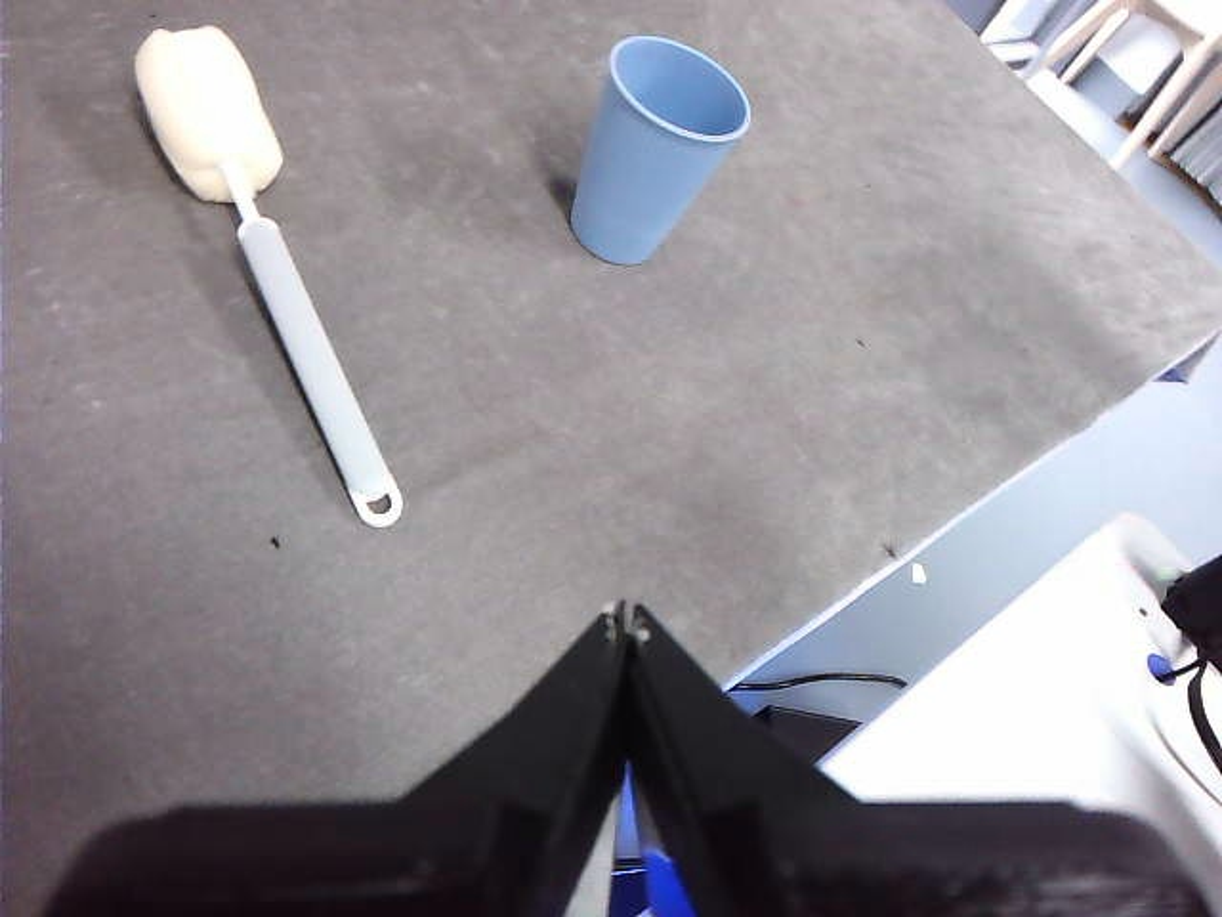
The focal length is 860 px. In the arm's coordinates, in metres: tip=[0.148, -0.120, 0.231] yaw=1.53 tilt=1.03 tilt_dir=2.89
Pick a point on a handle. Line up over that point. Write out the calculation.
Handle: pixel (371, 486)
Spot straight below the gripper: (410, 902)
Error right in the image ≈ -0.042 m
Error up in the image ≈ 0.159 m
Image right, in the arm's axes = (cos(yaw), sin(yaw)) = (cos(1.53), sin(1.53)) = (0.041, 0.999)
Image up, in the arm's axes = (-sin(yaw), cos(yaw)) = (-0.999, 0.041)
Move = error right × image right + error up × image up = -0.042 × (0.041, 0.999) + 0.159 × (-0.999, 0.041) = (-0.161, -0.035) m
Target = tip + move = (0.148, -0.120) + (-0.161, -0.035) = (-0.013, -0.155) m
Distance to move = √((-0.161)² + (-0.035)²) = 0.165 m
Already lined up (within 0.02 m)? 0.165 ≥ 0.02, so no
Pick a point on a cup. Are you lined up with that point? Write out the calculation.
Cup: pixel (663, 167)
Spot straight below the gripper: (410, 902)
Error right in the image ≈ 0.072 m
Error up in the image ≈ 0.344 m
Image right, in the arm's axes = (cos(yaw), sin(yaw)) = (cos(1.53), sin(1.53)) = (0.041, 0.999)
Image up, in the arm's axes = (-sin(yaw), cos(yaw)) = (-0.999, 0.041)
Move = error right × image right + error up × image up = 0.072 × (0.041, 0.999) + 0.344 × (-0.999, 0.041) = (-0.341, 0.086) m
Target = tip + move = (0.148, -0.120) + (-0.341, 0.086) = (-0.193, -0.034) m
Distance to move = √((-0.341)² + 0.086²) = 0.352 m
Lined up (within 0.02 m)? 0.352 ≥ 0.02, so no
